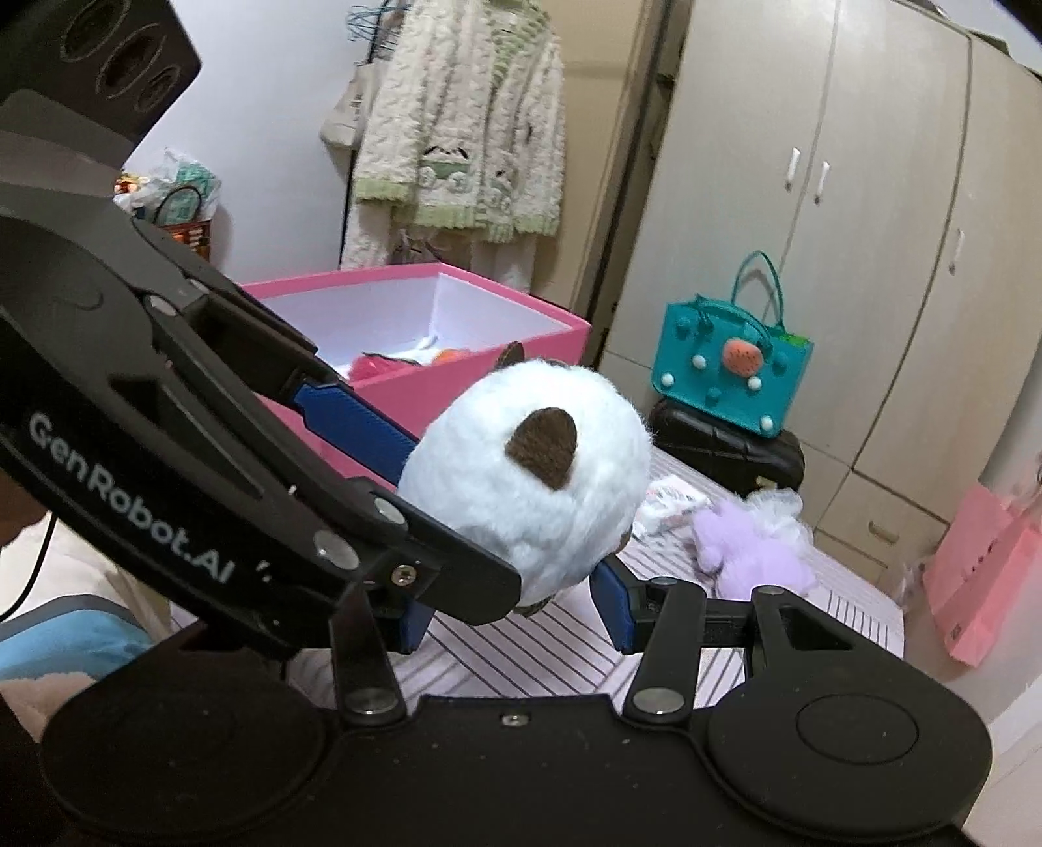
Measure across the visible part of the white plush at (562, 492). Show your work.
Actual span ≈ 5.9 cm
Edges: (460, 397), (620, 545)
Span in pixels = √((620 − 460)² + (545 − 397)²) = 218 px
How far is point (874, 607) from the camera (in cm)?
34.5
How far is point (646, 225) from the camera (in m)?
1.037
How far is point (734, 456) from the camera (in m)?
0.905
